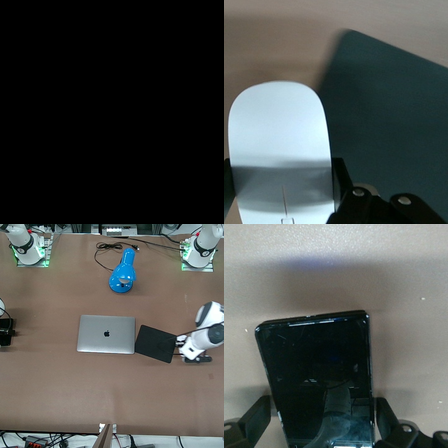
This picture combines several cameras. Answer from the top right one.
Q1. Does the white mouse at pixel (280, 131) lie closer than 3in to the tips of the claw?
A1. Yes.

